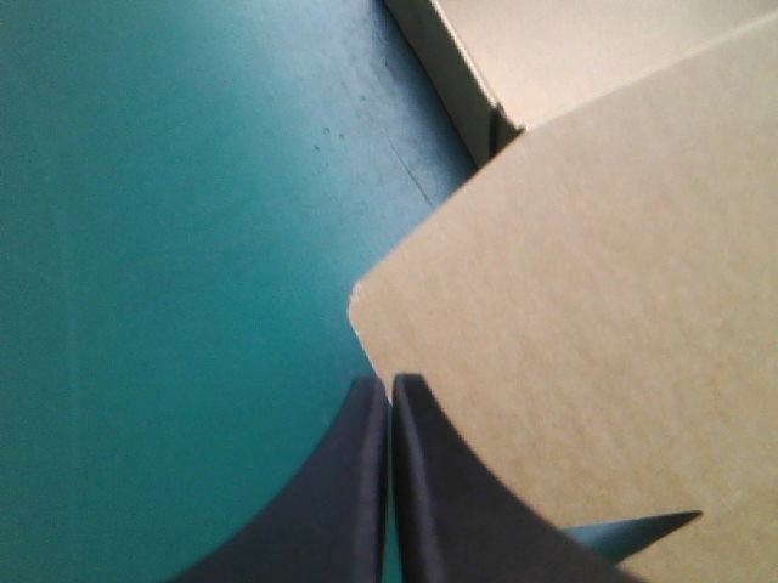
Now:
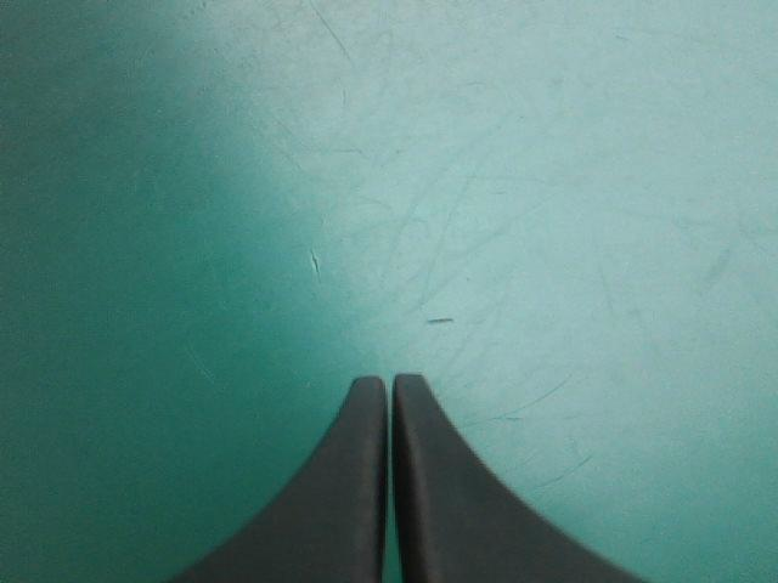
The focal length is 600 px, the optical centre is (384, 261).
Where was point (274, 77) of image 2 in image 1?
[377, 223]
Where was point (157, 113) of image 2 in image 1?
[296, 251]
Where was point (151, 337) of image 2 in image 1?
[298, 413]
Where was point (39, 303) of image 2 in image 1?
[222, 387]
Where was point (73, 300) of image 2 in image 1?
[245, 386]
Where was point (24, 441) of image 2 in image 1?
[217, 483]
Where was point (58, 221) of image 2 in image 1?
[233, 329]
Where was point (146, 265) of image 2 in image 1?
[293, 361]
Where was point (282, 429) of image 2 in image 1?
hidden
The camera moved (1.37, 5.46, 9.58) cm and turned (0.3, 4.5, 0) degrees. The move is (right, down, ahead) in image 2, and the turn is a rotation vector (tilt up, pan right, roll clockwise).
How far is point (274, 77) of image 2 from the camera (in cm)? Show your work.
Match in image 1: (377, 223)
Lens distortion: small
With the camera's turn undone = (377, 223) rotated by (-0.3, -4.5, 0) degrees = (330, 226)
Parallax in y = 226 - 77 = 149 px
Pixels from centre = 226 - 261 = -35 px
Depth = (focal length * move down - pixels from centre * move ahead) / parallax = (600 * 5.46 - (-35) * 9.58) / 149 = (3276 - (-335.3)) / 149 = 3611.3 / 149 = 24.2 cm
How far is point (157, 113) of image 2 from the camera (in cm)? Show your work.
Match in image 1: (296, 251)
Lens distortion: small
With the camera's turn undone = (296, 251) rotated by (-0.3, -4.5, 0) degrees = (247, 254)
Parallax in y = 254 - 113 = 141 px
Pixels from centre = 254 - 261 = -7 px
Depth = (focal length * move down - pixels from centre * move ahead) / parallax = (600 * 5.46 - (-7) * 9.58) / 141 = (3276 - (-67.06)) / 141 = 3343.06 / 141 = 23.7 cm
